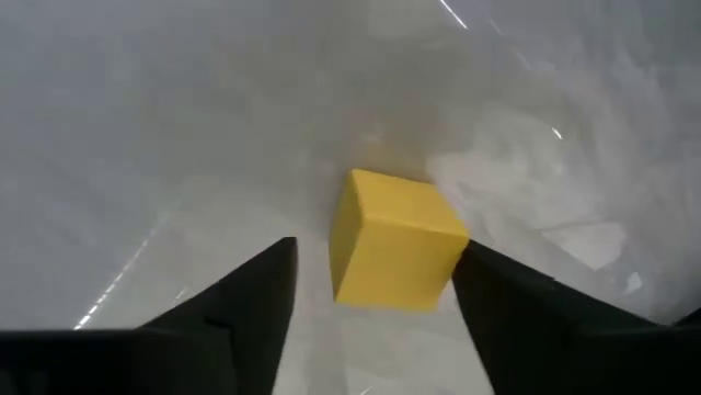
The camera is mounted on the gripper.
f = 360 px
Estimate how far point (564, 339) lies from the yellow cube near (397, 238) in the physical scene. Roughly is fine.
Roughly 0.04m.
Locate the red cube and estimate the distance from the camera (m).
Not in the image.
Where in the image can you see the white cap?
White cap not found.
